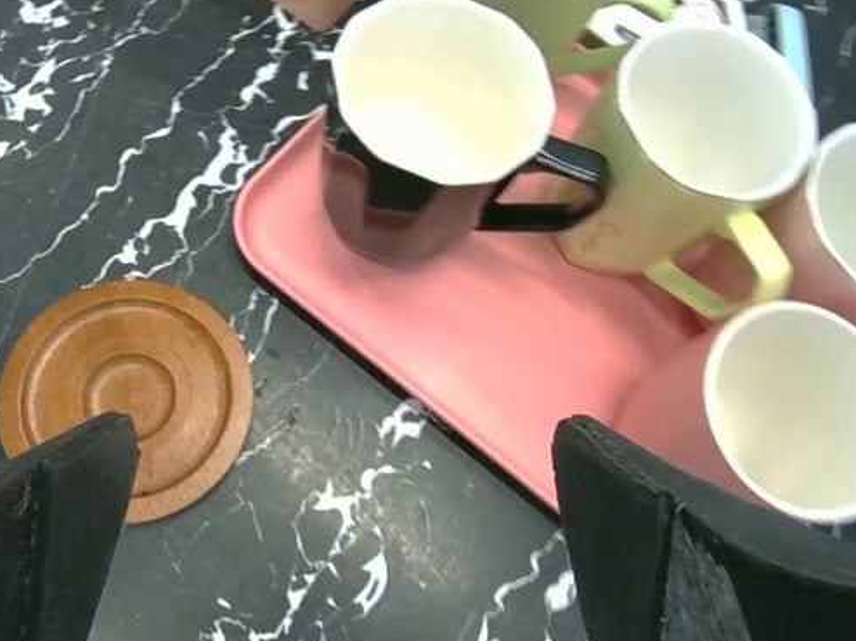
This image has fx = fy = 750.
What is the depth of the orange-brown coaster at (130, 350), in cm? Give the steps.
Actual span ~ 10.9 cm
Opposite edges: (24, 330), (238, 453)
Span in pixels = sqrt((238 - 24)**2 + (453 - 330)**2) = 247 px
Depth = focal length * actual span / span in pixels = 750 * 10.9 / 247 = 33.1 cm
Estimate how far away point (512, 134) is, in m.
0.280
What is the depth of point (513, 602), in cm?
34.0
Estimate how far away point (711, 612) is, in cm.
8.2
